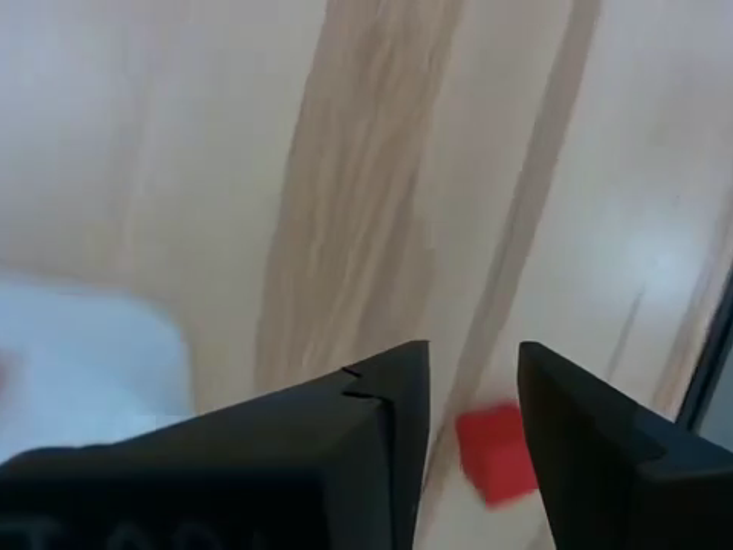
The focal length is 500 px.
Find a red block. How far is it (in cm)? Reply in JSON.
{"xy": [497, 466], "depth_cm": 21.0}
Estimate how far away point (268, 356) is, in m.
0.19
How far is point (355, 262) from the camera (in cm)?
19.3
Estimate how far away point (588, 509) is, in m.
0.07
